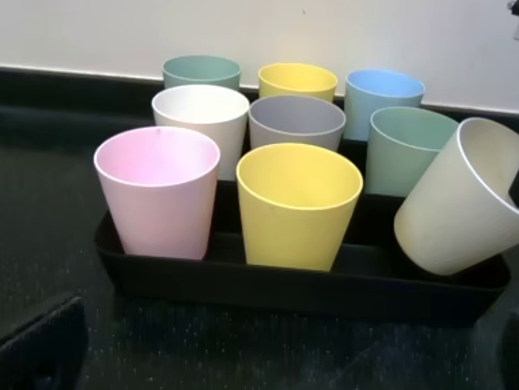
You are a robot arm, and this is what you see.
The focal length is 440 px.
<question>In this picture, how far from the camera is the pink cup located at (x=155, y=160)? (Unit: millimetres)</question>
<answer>297 mm or so.</answer>
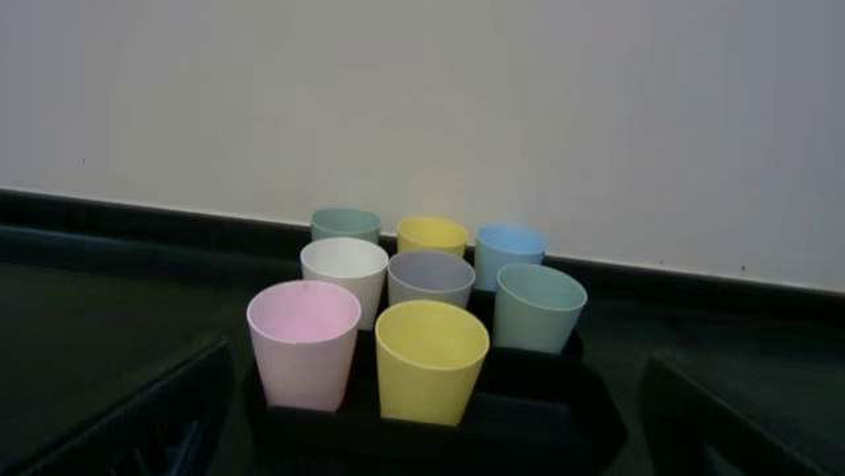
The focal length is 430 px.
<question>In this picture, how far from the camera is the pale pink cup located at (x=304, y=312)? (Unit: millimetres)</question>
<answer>323 mm or so.</answer>
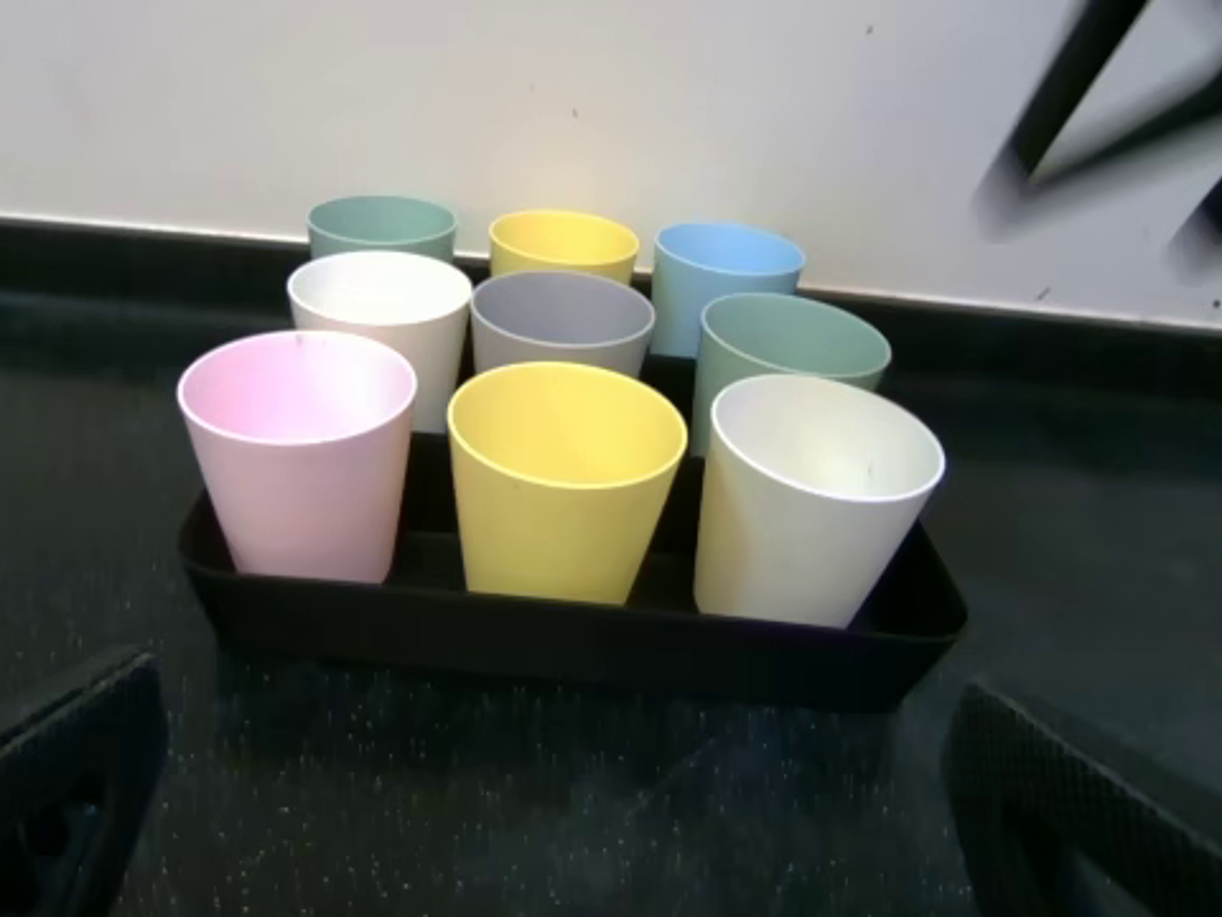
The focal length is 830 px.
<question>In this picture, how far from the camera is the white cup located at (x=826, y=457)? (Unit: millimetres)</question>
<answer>296 mm or so.</answer>
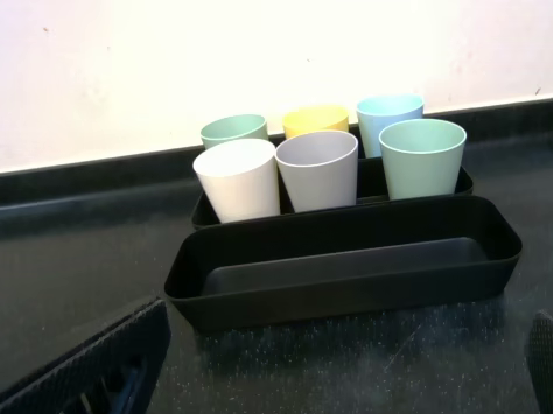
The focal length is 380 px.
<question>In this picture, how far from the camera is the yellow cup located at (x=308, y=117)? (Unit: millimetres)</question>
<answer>437 mm or so.</answer>
